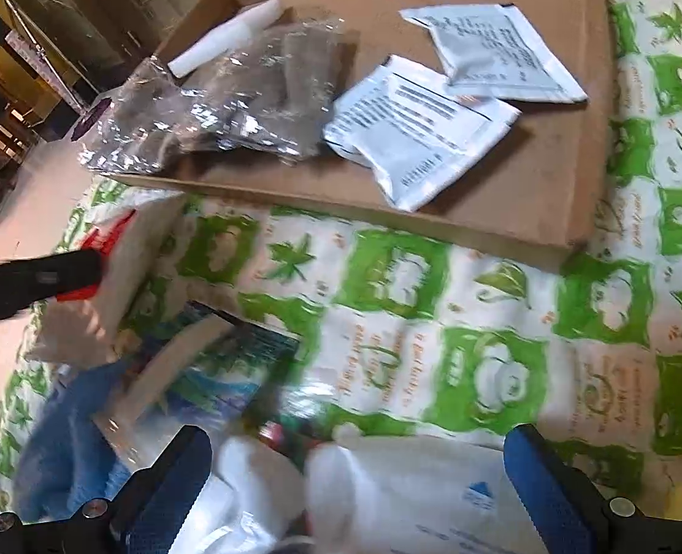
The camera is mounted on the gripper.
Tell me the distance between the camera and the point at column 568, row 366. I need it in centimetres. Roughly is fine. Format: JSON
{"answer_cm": 12}
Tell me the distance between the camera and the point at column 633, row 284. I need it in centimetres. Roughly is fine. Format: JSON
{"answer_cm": 12}
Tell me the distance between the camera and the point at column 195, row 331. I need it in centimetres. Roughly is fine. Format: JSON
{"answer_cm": 16}
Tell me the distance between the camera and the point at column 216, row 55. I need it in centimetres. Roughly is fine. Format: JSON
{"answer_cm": 21}
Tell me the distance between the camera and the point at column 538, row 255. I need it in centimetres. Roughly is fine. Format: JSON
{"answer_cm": 12}
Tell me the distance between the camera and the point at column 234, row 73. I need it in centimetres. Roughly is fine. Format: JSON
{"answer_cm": 18}
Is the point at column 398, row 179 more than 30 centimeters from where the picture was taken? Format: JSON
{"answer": false}
